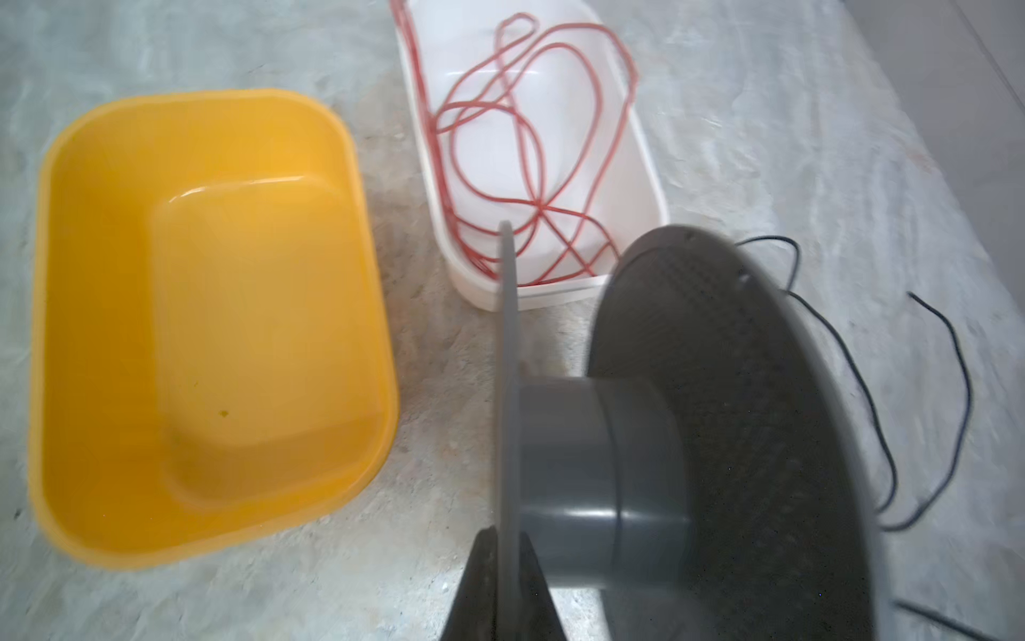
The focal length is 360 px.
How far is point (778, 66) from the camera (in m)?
0.413
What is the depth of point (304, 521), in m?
0.173
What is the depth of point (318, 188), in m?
0.279
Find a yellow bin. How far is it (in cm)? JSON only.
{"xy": [215, 415], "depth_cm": 23.2}
